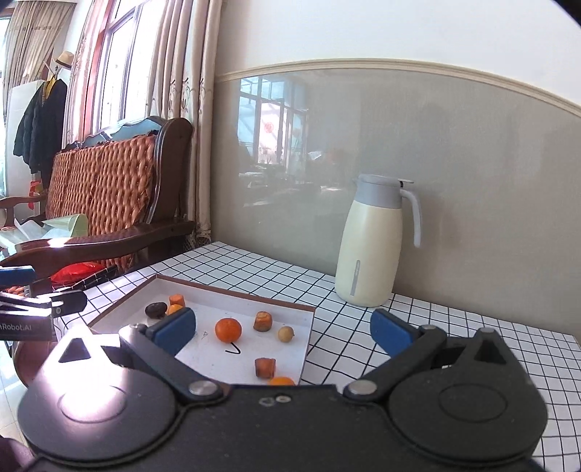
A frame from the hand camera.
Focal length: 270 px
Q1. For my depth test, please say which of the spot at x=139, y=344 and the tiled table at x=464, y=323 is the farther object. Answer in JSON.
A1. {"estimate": "tiled table at x=464, y=323"}

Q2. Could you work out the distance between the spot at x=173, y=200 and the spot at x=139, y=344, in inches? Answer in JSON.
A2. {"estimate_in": 32.5}

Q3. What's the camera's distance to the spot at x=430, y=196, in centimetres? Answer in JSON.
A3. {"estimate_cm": 55.3}

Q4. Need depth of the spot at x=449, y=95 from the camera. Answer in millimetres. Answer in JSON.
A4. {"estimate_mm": 463}

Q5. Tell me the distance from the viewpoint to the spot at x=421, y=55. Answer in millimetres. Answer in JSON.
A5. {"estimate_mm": 471}

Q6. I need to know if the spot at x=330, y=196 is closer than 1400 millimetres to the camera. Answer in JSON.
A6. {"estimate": true}

